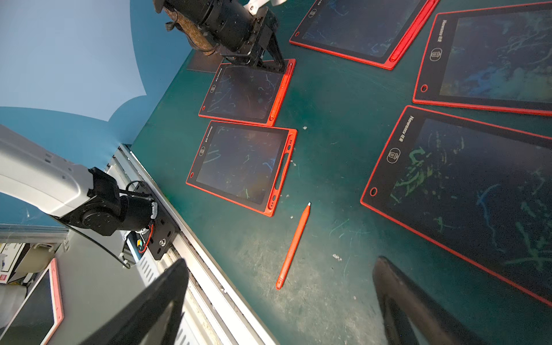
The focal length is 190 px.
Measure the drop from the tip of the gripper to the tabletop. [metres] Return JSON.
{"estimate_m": 0.188}
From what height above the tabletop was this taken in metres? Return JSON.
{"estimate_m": 0.285}
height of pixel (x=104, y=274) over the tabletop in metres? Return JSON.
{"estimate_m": 0.000}
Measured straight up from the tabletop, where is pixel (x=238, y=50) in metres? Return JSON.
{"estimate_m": 0.122}
